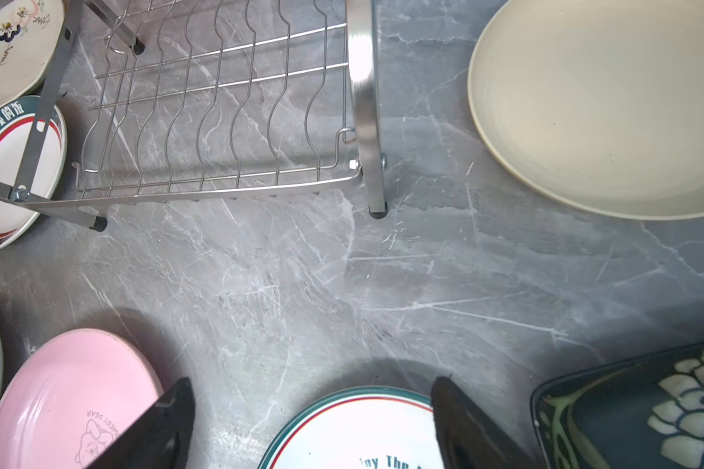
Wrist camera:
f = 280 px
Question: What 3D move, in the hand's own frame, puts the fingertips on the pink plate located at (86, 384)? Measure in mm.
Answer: left 222, then down 165, then forward 126

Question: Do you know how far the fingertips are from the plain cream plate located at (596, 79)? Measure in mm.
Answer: 299

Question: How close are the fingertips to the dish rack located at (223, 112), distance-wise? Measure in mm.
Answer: 297

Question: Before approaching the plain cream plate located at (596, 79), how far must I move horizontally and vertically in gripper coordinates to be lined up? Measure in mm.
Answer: right 222, then up 88

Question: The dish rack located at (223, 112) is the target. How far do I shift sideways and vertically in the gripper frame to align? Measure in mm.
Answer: left 96, then up 57

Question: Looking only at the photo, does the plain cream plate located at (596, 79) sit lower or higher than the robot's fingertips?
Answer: Higher.

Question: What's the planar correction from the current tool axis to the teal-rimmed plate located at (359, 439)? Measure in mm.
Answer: right 35, then down 129

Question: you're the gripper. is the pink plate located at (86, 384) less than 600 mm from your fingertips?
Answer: Yes.

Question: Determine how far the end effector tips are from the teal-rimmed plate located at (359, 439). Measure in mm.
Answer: 144

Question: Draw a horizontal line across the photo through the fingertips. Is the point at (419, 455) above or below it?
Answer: Below.

